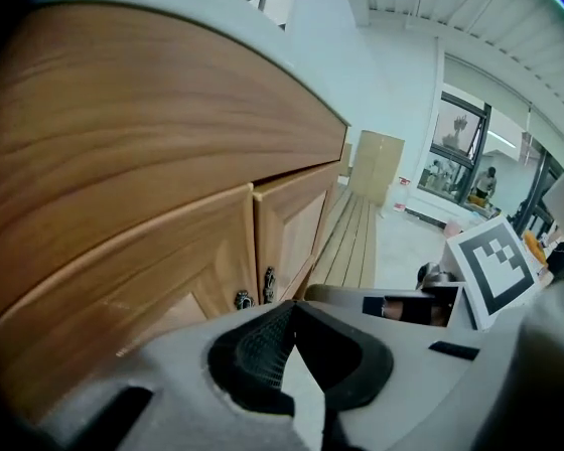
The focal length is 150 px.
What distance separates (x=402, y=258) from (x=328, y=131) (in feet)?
4.321

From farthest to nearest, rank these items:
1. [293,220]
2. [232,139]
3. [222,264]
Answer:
[293,220] → [222,264] → [232,139]

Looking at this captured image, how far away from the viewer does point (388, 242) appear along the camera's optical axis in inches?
46.91

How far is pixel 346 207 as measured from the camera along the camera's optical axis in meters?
1.558

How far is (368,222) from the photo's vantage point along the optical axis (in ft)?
4.370

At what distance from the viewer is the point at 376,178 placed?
186.2cm

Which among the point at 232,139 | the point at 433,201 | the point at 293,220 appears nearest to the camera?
the point at 232,139

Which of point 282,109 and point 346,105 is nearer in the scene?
point 282,109

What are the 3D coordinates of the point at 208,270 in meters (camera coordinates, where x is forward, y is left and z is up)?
(0.082, 0.042, -0.026)

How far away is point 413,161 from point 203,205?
246.7 cm

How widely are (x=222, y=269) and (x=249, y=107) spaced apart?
0.305ft

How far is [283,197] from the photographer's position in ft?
0.412

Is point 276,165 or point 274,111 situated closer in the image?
point 274,111

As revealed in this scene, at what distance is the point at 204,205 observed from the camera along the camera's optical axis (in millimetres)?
66

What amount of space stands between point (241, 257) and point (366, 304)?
0.330 feet

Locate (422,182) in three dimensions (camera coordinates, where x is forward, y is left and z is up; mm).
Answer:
(1670, -2053, 637)

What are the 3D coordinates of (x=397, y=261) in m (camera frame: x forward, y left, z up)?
(0.986, -0.898, -0.284)

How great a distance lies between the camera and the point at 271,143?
92 mm

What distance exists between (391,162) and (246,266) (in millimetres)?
2351

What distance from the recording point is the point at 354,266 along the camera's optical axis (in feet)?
2.740

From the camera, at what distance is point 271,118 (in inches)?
3.16

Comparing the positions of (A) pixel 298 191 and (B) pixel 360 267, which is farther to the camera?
(B) pixel 360 267

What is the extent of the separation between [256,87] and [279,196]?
0.248 feet
